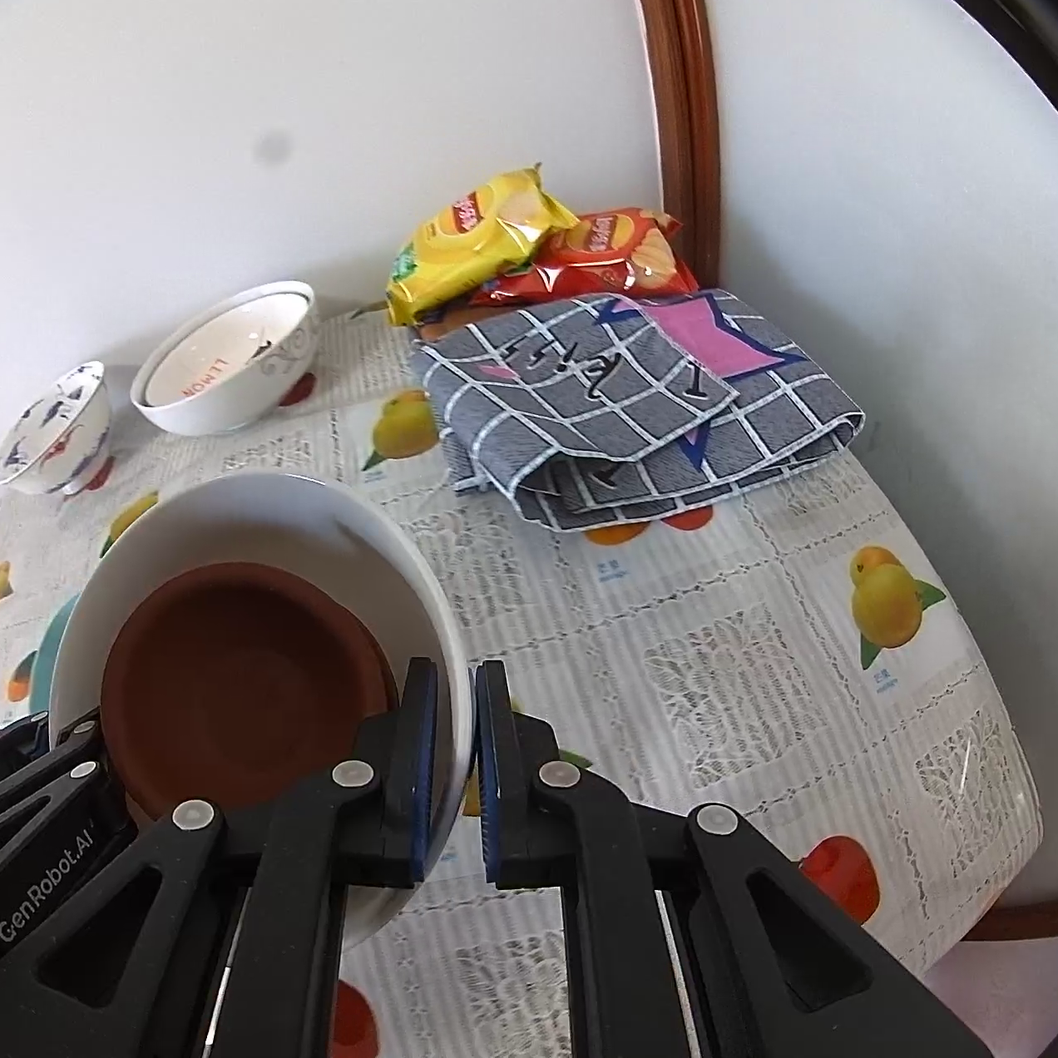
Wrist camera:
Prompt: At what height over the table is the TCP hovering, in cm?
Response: 11.8

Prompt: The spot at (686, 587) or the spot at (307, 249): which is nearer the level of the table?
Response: spot at (686, 587)

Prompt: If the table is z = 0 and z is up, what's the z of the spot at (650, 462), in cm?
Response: 1.9

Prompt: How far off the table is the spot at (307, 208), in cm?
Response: 12.2

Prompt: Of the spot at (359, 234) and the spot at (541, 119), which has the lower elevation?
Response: spot at (359, 234)

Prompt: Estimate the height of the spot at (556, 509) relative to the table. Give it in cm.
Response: 1.9

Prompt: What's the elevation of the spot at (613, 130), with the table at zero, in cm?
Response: 13.4

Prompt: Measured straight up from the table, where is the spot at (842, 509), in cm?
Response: 0.0

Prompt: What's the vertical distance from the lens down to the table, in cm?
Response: 24.2

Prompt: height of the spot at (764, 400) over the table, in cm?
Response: 3.4

